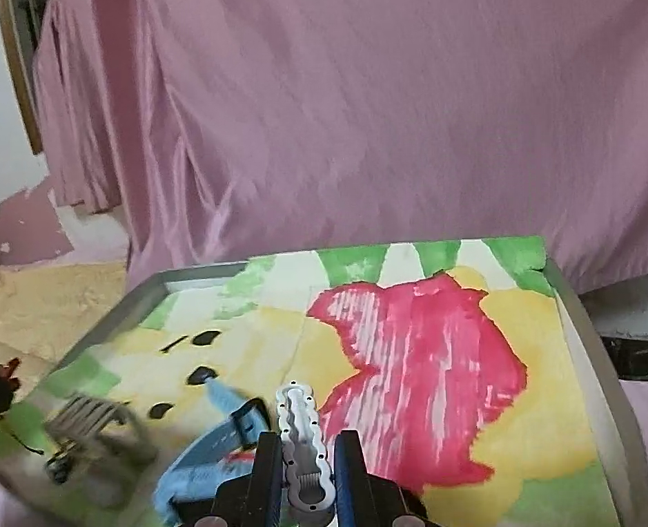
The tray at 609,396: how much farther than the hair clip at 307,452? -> Around 0.052 meters.
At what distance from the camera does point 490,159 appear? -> Around 0.832 meters.
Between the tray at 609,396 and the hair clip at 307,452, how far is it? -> Around 0.157 meters.
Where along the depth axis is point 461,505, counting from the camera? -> Around 0.158 meters.
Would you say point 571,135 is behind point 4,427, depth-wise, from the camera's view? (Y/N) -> Y.
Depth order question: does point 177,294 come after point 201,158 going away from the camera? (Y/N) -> N.
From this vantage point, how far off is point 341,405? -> Around 0.232 meters.
